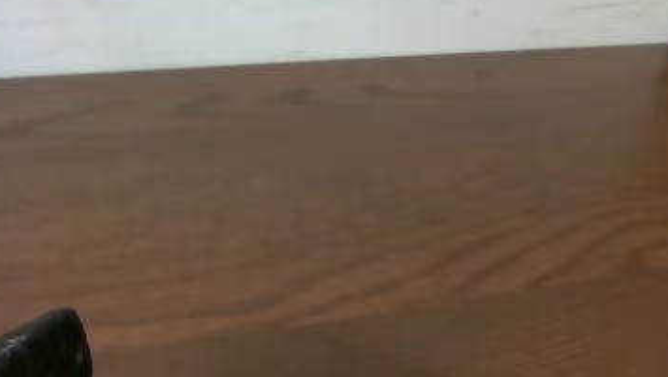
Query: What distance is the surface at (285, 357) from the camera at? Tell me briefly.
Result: Estimated at 0.299 m.
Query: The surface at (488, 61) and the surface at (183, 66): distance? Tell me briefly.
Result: They're about 0.290 m apart.
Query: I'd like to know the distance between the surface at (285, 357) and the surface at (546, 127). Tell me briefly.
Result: That's roughly 0.294 m.
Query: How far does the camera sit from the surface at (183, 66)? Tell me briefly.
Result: About 0.571 m from the camera.
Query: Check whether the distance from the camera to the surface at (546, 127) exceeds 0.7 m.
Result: no
